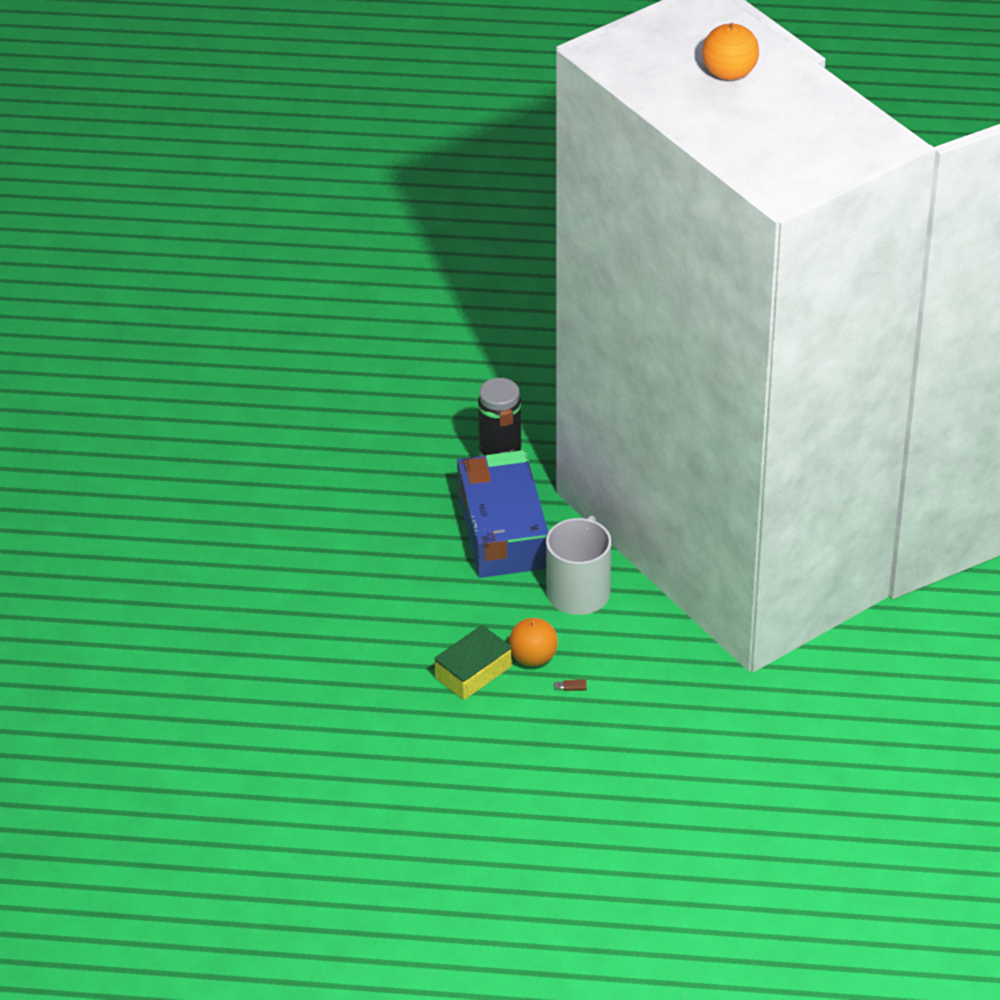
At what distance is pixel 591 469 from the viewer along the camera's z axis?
14.084 ft

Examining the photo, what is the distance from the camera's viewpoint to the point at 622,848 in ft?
12.935

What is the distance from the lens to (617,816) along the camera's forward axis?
3.981 m

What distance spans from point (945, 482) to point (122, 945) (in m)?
1.236

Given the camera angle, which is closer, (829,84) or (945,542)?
(829,84)

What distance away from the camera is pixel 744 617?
4.107m

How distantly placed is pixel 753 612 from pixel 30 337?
125.1 cm

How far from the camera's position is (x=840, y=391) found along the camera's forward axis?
3.905 meters

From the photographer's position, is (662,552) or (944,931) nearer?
(944,931)

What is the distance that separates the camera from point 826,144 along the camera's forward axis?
3.743 meters

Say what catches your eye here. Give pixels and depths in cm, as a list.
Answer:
- jar (499, 417): 434.3 cm
- box (502, 513): 428.9 cm

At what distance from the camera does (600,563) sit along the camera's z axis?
13.741 ft

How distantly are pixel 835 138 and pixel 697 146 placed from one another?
16.7 cm

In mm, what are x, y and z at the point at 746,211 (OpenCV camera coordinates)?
(290, -340, 3680)

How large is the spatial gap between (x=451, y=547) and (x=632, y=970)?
30.36 inches

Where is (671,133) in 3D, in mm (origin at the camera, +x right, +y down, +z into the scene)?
(206, -441, 3762)

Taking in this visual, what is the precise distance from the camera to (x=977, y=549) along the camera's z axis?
14.024 feet
